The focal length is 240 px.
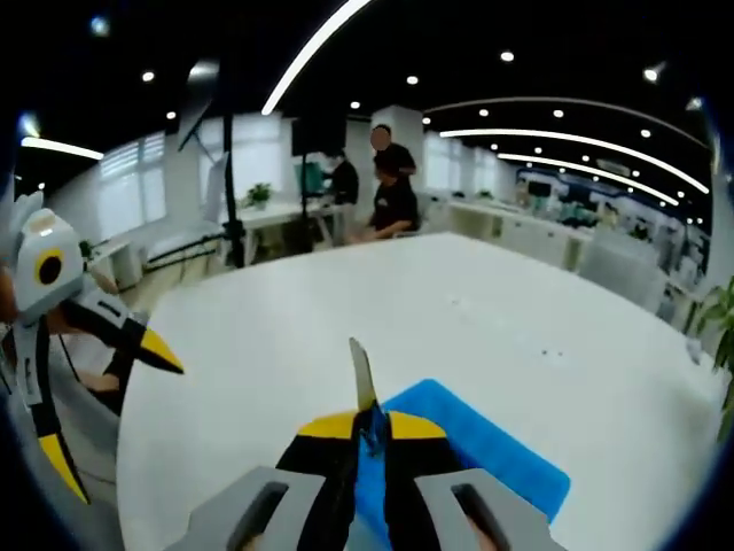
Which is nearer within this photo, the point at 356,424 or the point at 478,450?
the point at 356,424

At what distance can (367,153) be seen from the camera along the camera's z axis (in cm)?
397.0

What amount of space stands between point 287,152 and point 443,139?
3.05 m

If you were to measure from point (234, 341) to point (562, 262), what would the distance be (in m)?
2.43

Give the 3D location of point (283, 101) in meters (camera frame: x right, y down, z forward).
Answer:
(-1.440, -3.152, 2.936)

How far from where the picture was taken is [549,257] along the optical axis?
1.79 metres

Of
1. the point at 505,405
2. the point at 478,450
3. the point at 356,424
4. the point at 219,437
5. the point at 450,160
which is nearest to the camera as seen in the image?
the point at 356,424

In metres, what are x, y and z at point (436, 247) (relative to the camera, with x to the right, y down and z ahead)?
(0.228, -0.152, 0.812)

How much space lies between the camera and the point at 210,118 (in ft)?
8.89

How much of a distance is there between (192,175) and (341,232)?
123.09 inches

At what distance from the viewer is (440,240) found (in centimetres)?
91.6

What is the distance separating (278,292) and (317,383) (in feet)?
0.94

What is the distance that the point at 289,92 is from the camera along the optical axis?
269.6 cm

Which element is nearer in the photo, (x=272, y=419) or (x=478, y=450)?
(x=478, y=450)

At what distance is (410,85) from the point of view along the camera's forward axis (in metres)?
2.58

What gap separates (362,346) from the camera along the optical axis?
33.6 centimetres

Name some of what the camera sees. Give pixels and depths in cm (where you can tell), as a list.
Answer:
- tweezers (362, 378)
- container (483, 458): 15.2 cm

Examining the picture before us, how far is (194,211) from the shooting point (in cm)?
317.4
